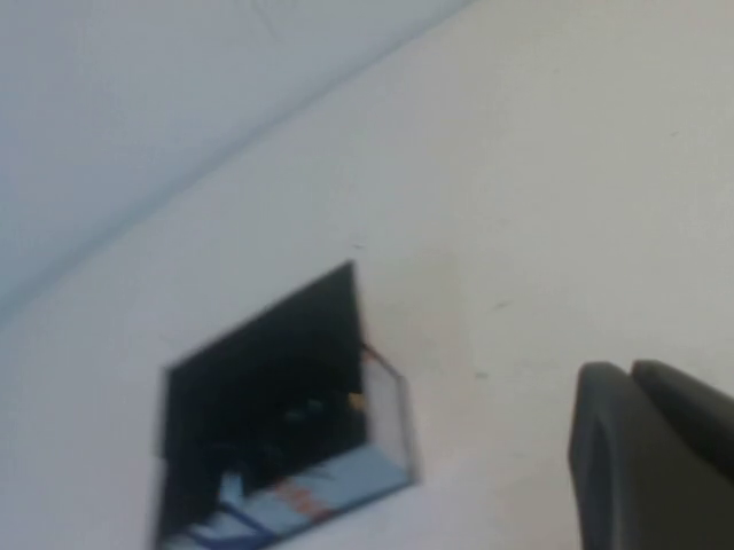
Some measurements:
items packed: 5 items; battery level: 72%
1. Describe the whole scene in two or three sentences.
A box with a dark interior and a raised black panel sits on a plain, pale surface, with a few small, unclear items inside it. The box's outside is light with patches of blue and reddish-orange, and a dark gripper part shows at the lower right. The picture is tilted and rather blurry.
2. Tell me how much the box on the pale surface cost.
I can't tell what the box cost from the photo.
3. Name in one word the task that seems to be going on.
Packing
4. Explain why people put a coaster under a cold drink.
A coaster keeps moisture from the glass from marking the table.
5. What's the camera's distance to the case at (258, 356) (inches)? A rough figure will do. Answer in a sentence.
The case at (258, 356) has a depth from the camera of 17 inches.
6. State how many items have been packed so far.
5 items have been packed so far.
